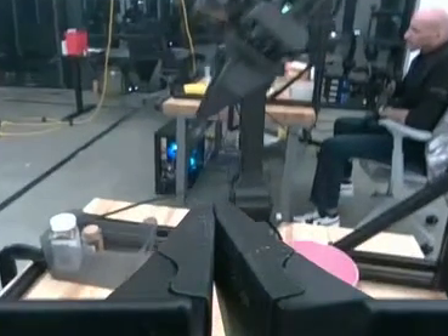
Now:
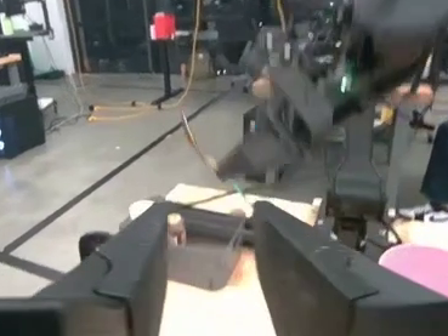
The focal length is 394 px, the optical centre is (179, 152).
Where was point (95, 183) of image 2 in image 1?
[3, 202]
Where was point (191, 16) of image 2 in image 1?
[103, 33]
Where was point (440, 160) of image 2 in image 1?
[323, 172]
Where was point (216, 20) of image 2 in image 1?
[128, 38]
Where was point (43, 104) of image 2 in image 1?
out of view
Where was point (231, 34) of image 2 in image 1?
[142, 53]
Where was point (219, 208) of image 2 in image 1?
[132, 217]
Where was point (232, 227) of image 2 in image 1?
[145, 234]
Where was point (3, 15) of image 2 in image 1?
out of view
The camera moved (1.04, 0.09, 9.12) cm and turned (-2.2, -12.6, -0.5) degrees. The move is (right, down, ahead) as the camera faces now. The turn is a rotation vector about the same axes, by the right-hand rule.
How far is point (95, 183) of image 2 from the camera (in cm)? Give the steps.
Same point in image 1: (3, 202)
Lens distortion: small
Corrected for the turn = (3, 202) rotated by (2.2, 12.6, 0.5) degrees = (99, 183)
Disparity in x = 99 - 95 = 4 px, too small to triangulate
Depth by eye: about 310.5 cm
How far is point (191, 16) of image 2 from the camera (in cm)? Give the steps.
Same point in image 1: (103, 33)
Lens distortion: small
Corrected for the turn = (103, 33) rotated by (2.2, 12.6, 0.5) degrees = (191, 18)
Disparity in y = 18 - 16 = 2 px, too small to triangulate
Depth by eye: about 516.4 cm
